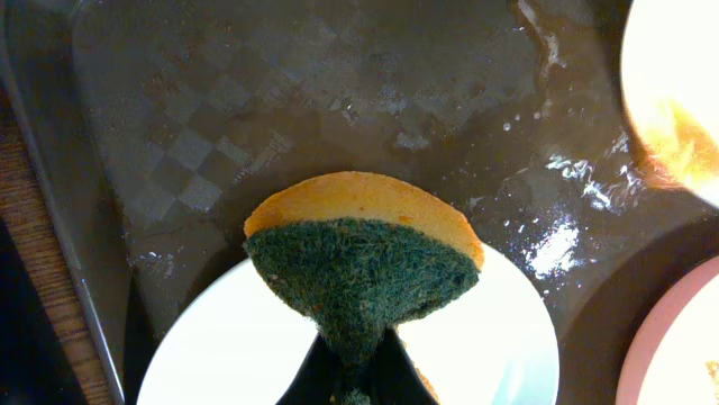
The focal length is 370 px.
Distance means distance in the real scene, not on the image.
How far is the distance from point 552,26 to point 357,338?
0.155 m

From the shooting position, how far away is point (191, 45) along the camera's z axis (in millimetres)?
130

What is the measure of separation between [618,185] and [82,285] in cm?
24.5

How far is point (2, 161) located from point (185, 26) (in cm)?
7.9

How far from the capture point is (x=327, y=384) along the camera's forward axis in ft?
0.201

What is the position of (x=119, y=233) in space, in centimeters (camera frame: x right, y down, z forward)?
(-9.3, 1.2, 13.9)

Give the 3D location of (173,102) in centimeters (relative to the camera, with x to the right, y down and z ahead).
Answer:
(-6.9, -3.7, 13.3)

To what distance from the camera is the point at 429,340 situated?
0.585 feet

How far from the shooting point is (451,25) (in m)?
0.147

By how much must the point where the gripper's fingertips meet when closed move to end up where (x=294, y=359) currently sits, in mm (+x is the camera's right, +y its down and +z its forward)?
(-29, 37, 70)

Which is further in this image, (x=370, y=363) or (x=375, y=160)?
(x=375, y=160)

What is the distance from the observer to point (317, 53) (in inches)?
5.48

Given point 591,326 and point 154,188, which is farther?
point 591,326

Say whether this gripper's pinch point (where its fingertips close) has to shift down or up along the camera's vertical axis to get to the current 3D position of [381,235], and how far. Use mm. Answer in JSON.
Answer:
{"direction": "up", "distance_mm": 28}

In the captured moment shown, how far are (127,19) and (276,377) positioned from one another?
154mm

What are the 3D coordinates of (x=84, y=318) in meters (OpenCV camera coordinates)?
(-0.110, 0.046, 0.144)

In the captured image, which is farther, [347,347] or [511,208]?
[511,208]

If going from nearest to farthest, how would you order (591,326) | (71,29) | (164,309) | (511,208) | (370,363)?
(370,363) < (71,29) < (164,309) < (511,208) < (591,326)

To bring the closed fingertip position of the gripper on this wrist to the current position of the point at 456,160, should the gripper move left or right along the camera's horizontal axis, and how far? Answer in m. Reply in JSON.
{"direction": "right", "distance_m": 0.043}

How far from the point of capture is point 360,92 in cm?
14.6

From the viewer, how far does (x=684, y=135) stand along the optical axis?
0.183 m

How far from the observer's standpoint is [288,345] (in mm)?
163

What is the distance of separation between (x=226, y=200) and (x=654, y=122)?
20.2cm

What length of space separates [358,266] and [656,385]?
23.4cm

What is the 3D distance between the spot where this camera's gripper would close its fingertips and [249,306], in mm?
74

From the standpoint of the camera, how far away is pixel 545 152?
0.554 ft

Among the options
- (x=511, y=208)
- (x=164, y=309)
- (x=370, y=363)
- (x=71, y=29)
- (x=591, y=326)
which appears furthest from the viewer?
(x=591, y=326)
